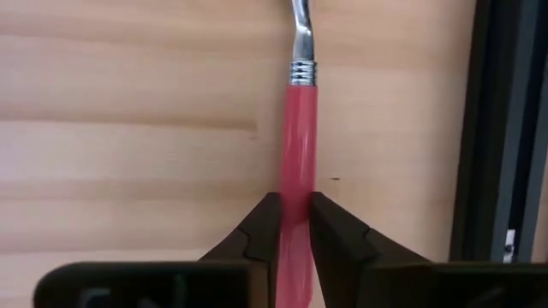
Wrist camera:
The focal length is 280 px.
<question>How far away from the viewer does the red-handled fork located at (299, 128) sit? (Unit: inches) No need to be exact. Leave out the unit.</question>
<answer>4</answer>
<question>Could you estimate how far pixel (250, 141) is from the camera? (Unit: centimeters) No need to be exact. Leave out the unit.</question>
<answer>11</answer>
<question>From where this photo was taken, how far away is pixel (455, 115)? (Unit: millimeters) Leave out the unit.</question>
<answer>114</answer>
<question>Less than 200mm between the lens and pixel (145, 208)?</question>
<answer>Yes.</answer>
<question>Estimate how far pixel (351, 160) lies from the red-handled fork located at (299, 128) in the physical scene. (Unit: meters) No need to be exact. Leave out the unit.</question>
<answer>0.03</answer>
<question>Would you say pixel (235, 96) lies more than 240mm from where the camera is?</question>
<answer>No.</answer>
